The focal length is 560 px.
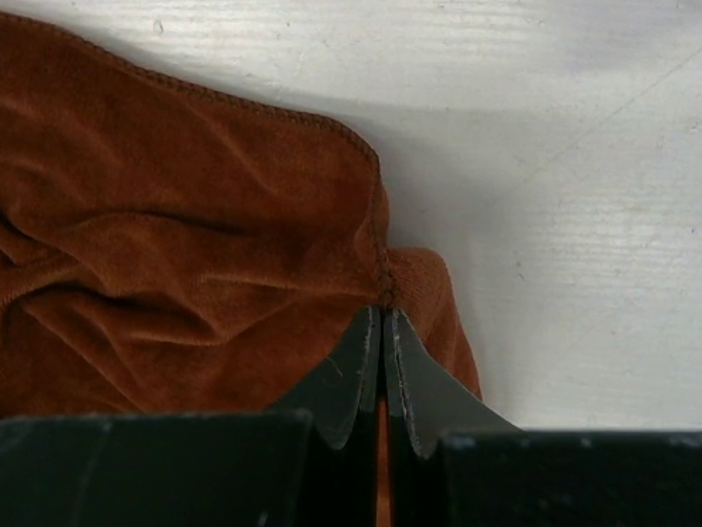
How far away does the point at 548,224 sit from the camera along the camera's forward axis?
214mm

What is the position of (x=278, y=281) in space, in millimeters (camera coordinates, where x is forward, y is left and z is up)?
(235, 30, -7)

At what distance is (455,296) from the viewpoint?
8.94 inches

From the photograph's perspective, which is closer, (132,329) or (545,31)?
(545,31)

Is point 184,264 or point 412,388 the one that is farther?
point 184,264

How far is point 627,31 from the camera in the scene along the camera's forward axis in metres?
0.18

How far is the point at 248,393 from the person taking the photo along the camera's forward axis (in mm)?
268

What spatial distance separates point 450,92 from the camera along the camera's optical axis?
20.7cm

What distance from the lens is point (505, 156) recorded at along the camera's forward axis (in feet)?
0.69

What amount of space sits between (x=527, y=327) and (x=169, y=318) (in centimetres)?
15.7

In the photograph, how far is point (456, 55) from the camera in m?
0.20

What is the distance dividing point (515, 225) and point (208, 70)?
0.455 feet

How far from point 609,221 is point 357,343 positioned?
0.14m

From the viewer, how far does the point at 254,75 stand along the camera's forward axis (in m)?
0.22

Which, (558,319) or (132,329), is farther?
(132,329)

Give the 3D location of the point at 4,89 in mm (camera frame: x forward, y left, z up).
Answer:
(240, 145, 73)

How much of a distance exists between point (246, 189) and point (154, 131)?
45 millimetres

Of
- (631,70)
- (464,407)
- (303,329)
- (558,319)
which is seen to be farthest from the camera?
(303,329)

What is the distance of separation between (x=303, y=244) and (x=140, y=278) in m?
0.07

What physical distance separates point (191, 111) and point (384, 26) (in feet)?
0.28

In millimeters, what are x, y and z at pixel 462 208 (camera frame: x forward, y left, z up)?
(221, -45, 22)

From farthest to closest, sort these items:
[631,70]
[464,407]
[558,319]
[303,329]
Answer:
1. [303,329]
2. [558,319]
3. [631,70]
4. [464,407]

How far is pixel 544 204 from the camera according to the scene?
0.696ft
